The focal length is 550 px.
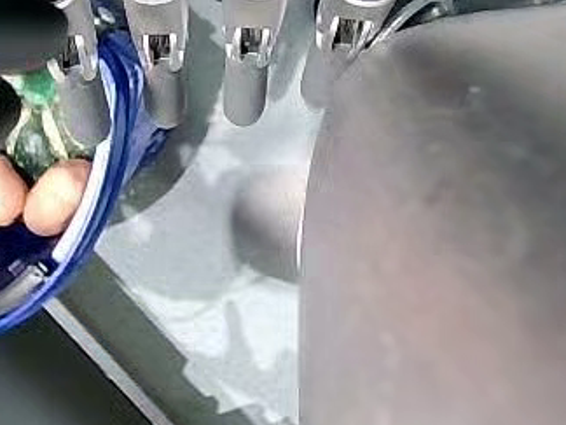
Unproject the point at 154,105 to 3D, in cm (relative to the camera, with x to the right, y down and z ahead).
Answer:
(-4.0, -3.3, 17.3)

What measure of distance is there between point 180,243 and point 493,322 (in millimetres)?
705

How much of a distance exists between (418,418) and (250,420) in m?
0.818

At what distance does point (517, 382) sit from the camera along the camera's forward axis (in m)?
0.086

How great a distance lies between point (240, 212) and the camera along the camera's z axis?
759 millimetres

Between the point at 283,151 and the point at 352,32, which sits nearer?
the point at 352,32

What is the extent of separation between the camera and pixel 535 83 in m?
0.135

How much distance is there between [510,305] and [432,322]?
0.039 ft

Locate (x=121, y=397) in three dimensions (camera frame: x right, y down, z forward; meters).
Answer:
(-0.245, 0.283, 0.807)

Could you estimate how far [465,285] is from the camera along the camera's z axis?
10.1cm

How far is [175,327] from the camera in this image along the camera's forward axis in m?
0.815

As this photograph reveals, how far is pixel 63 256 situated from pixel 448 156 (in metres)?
0.343

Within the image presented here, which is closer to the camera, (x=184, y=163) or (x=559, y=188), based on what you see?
(x=559, y=188)

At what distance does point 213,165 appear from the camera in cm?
74.1

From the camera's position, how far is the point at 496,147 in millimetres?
122

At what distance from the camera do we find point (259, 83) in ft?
0.572

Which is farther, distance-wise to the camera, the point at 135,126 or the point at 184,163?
the point at 184,163

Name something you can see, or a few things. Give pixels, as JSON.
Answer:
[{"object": "basket", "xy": [103, 191]}]
